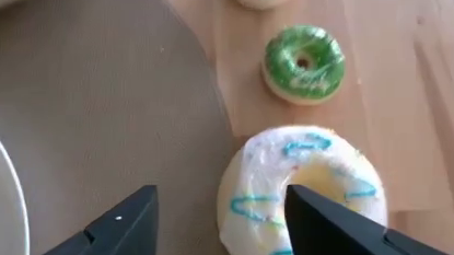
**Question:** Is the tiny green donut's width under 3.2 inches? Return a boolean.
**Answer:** True

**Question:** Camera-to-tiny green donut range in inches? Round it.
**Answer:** 8 inches.

